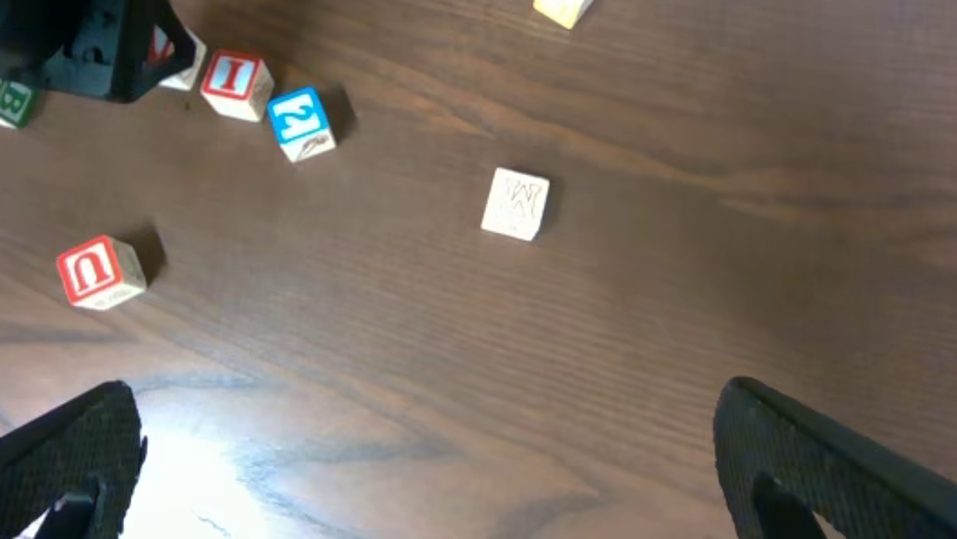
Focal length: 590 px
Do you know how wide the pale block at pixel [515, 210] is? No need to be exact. 30 mm
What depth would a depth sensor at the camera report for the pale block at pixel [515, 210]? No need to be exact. 324 mm
